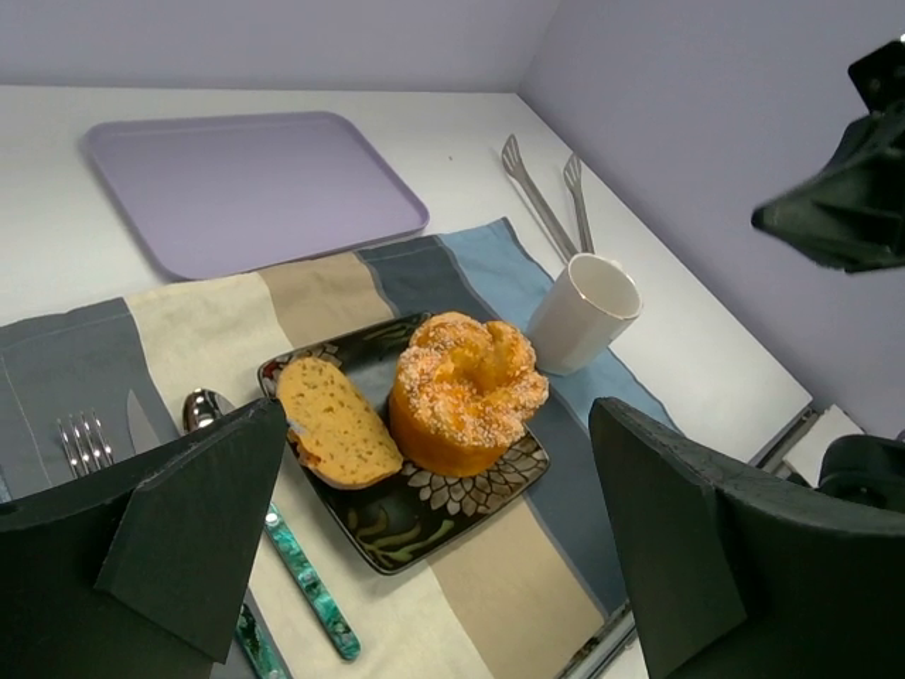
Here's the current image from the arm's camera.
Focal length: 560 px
<question>For a two-finger grasp, how wide is the bread bun? A rough figure will do.</question>
<answer>Somewhere near 11 cm.</answer>
<question>I want to know how far the fork is from the camera. A rough figure will do.</question>
<answer>That's 36 cm.</answer>
<question>From where this photo was taken, how far away is the plate? A rough figure will do.</question>
<answer>Close to 42 cm.</answer>
<question>From the camera, how far is the bread bun? A rough figure will do.</question>
<answer>I'd say 44 cm.</answer>
